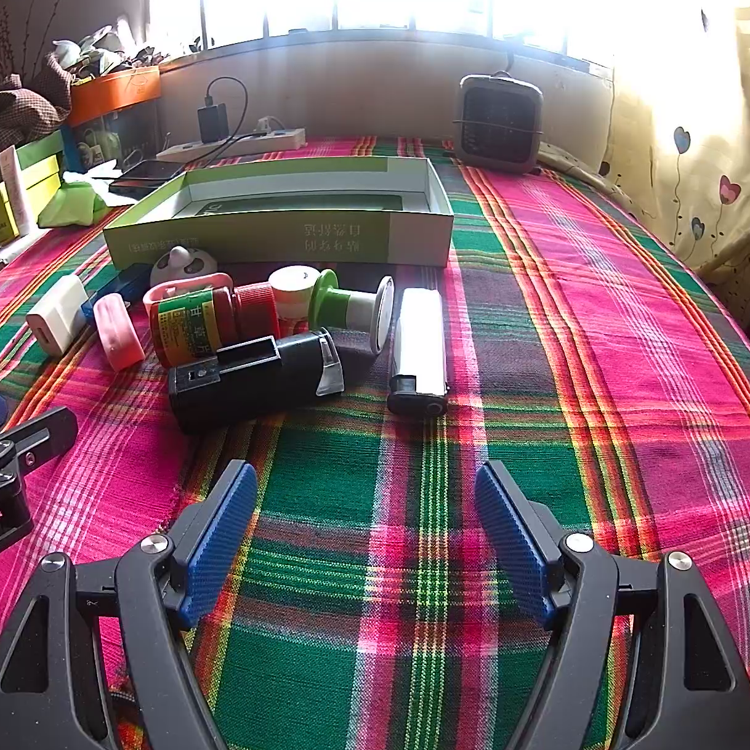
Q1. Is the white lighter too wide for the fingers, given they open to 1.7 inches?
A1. nope

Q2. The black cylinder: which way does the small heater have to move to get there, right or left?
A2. left

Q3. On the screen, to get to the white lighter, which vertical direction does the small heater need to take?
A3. down

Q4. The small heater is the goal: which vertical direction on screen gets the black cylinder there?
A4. up

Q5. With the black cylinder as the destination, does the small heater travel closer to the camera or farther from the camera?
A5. closer

